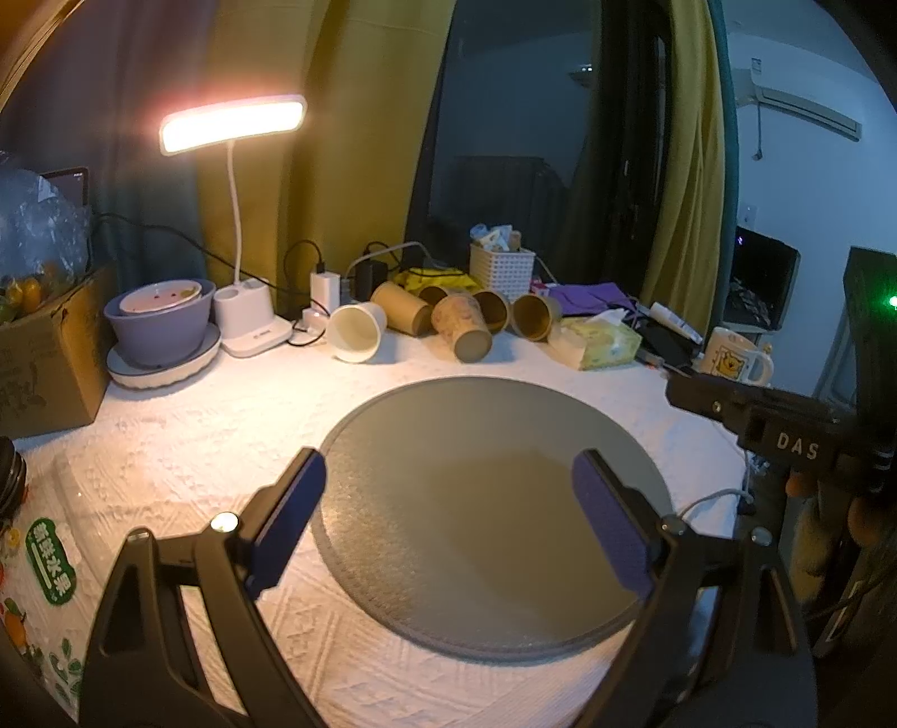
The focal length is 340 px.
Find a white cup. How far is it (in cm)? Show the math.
Location: (356, 327)
Edges: (344, 360), (364, 302)
Size in the image = √((364 − 344)² + (360 − 302)²) = 61 px
Real size ≈ 7.8 cm
Depth = focal length × real size ÷ size in the image = 340 × 7.8 ÷ 61 = 43.5 cm
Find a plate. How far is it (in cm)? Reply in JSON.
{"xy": [191, 367], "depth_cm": 32.2}
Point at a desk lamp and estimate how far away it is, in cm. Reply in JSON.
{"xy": [250, 327], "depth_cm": 43.0}
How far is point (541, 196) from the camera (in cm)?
88.2
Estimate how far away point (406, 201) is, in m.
0.534
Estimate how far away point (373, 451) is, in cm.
28.4
